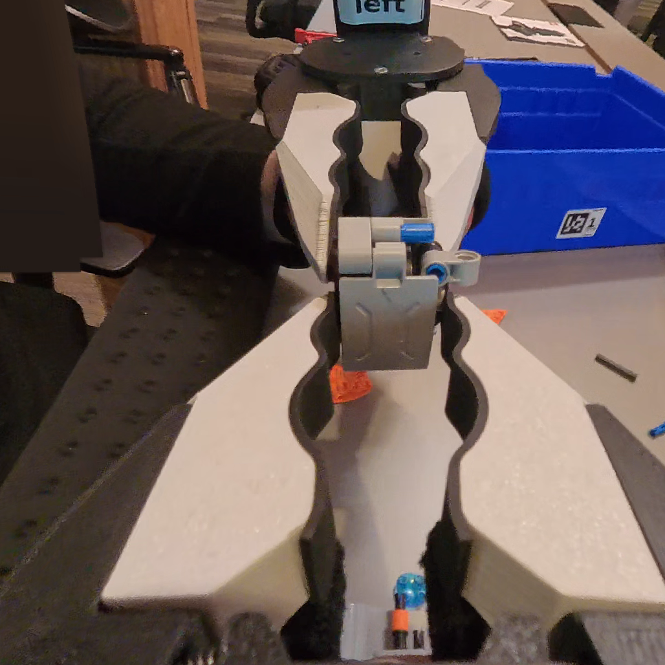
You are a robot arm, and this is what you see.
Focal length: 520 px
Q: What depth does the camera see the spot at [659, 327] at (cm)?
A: 39.5 cm
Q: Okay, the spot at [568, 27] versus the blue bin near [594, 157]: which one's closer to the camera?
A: The blue bin near [594, 157]
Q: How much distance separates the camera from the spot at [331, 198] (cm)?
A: 16.4 cm
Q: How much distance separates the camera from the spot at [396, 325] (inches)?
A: 5.1 in
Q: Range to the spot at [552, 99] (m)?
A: 0.566 m
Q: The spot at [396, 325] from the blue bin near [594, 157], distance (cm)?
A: 34.7 cm
